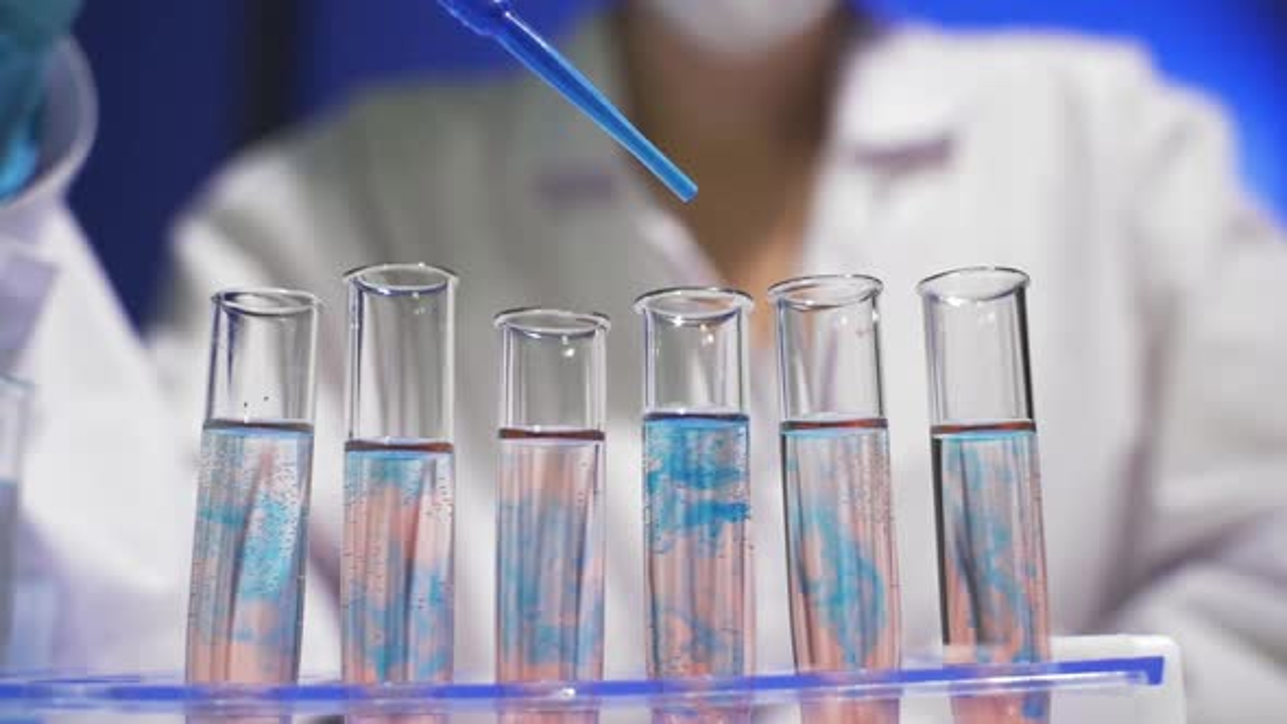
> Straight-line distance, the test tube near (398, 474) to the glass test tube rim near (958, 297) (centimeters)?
9.1 centimetres.
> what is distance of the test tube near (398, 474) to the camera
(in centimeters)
26.9 centimetres.
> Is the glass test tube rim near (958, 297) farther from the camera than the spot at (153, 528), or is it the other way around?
The spot at (153, 528).
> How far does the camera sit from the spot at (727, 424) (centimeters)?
27.3 centimetres.
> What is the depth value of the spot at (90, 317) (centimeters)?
39.1 centimetres.
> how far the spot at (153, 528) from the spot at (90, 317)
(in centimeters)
4.8 centimetres.
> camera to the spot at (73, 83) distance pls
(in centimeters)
34.7 centimetres.
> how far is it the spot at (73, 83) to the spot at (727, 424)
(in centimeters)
15.8 centimetres.
